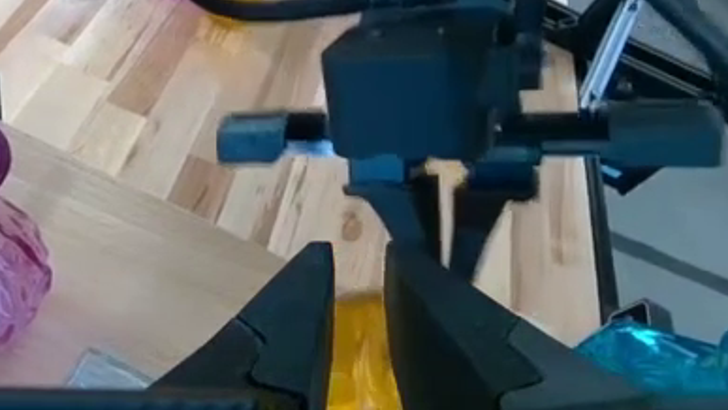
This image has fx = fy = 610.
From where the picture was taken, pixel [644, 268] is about 79 inches away.
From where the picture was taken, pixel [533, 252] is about 24 inches away.
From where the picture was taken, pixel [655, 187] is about 89 inches away.
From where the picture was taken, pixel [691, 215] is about 89 inches away.
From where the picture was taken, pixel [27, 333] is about 10 inches away.
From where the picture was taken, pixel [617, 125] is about 8 inches away.
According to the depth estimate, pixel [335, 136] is 8 inches from the camera.
